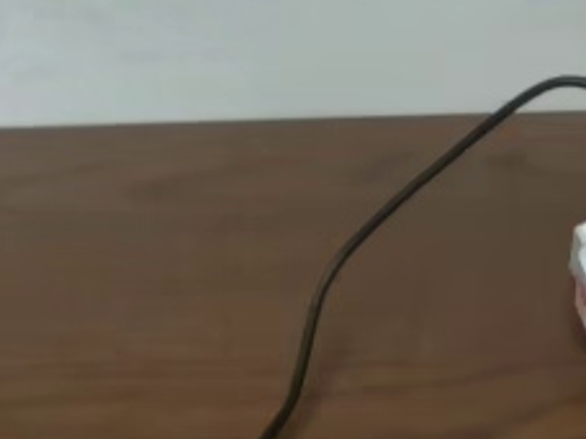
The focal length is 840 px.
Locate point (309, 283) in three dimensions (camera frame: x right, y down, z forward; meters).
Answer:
(0.010, 0.033, 0.437)

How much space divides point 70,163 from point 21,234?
95 mm

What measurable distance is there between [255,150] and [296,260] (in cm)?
14.7

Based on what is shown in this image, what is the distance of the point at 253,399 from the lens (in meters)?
0.363

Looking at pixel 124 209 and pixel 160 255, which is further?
pixel 124 209

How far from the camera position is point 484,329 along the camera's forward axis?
38.9 cm

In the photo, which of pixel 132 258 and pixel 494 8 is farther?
pixel 494 8

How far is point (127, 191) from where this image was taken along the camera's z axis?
0.545 metres

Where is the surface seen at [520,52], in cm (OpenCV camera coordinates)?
(16.5, -12.2, 59.0)

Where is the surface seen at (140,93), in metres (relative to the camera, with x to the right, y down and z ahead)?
(-0.106, -0.090, 0.628)

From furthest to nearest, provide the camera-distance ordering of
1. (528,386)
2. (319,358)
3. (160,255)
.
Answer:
(160,255) > (319,358) > (528,386)

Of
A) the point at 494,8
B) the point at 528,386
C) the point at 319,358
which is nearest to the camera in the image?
the point at 528,386

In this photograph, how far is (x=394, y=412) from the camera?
0.347m

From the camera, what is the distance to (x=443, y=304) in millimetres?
409

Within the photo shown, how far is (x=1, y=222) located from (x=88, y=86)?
144mm

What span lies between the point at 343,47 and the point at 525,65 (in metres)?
0.133

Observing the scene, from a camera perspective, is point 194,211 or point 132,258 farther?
point 194,211

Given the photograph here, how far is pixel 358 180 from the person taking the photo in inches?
20.88

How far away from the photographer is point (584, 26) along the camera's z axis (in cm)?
57.6

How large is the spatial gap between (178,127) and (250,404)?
1.019 feet

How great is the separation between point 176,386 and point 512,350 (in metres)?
0.151

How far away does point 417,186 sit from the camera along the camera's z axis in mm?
485

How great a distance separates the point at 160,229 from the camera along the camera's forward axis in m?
0.499
